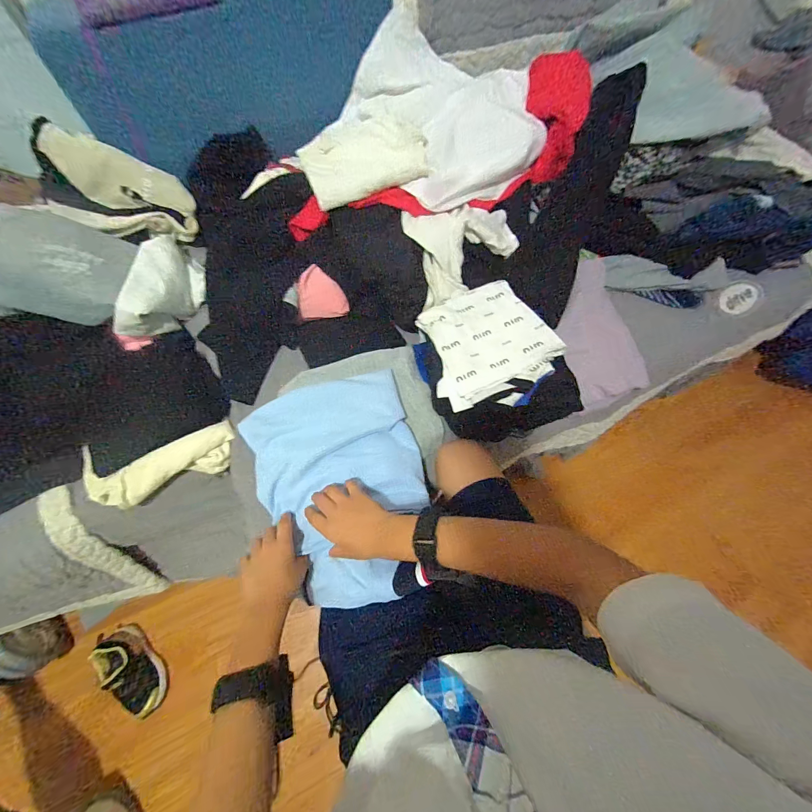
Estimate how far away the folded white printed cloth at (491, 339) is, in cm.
54.8
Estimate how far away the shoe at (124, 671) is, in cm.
73.6
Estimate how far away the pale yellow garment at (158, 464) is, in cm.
54.6
